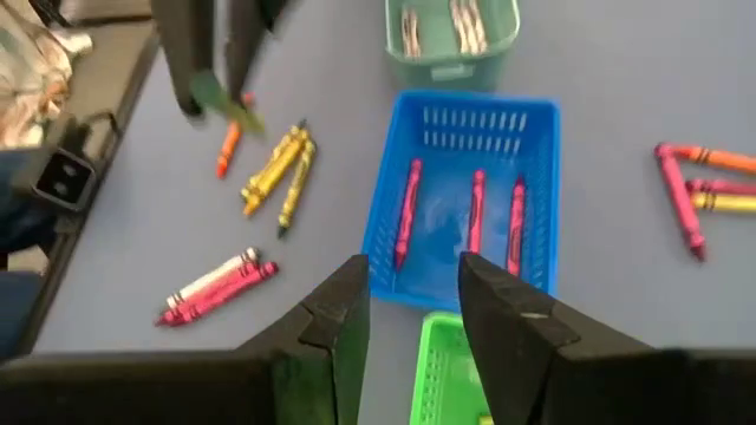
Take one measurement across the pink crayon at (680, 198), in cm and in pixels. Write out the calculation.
Physical size ≈ 8.9 cm
Edges: (661, 143), (702, 260)
Size in pixels = √((702 − 661)² + (260 − 143)²) = 124 px
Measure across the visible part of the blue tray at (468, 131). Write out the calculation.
Physical size ≈ 11.3 cm
Edges: (372, 198), (557, 205)
Size in pixels = √((557 − 372)² + (205 − 198)²) = 185 px
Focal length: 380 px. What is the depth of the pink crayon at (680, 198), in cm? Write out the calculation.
Distance = focal length × physical size ÷ size in pixels = 380 × 8.9 ÷ 124 = 27.3 cm
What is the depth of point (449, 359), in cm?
25.3
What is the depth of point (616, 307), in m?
0.251
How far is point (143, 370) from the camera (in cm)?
3.4
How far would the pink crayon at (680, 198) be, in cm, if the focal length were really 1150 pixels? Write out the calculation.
Distance = focal length × physical size ÷ size in pixels = 1150 × 8.9 ÷ 124 = 82.5 cm
